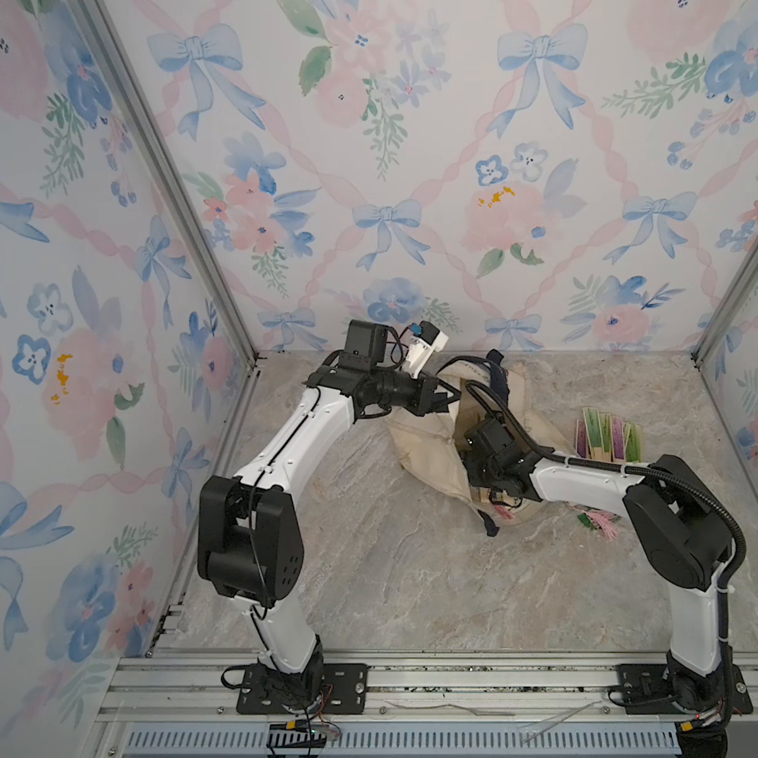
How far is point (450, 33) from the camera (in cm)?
75.6
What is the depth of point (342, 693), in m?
0.75
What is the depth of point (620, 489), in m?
0.56
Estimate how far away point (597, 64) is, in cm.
78.9
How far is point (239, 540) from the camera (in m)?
0.51
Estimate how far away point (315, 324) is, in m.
1.21
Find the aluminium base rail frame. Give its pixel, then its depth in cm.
(422, 704), 75.1 cm
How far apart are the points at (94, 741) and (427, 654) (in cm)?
51.8
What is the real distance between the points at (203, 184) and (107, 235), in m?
0.24
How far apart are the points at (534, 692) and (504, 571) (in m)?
0.20
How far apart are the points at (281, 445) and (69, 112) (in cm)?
60.1
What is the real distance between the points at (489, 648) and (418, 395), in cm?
45.0
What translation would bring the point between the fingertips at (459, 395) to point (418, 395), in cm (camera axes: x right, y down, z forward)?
-6.7, 0.2, -8.3
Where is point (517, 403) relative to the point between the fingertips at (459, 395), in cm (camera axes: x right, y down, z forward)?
11.2, 1.4, 7.5
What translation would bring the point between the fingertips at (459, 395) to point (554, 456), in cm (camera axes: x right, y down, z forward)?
13.7, 9.3, -13.5
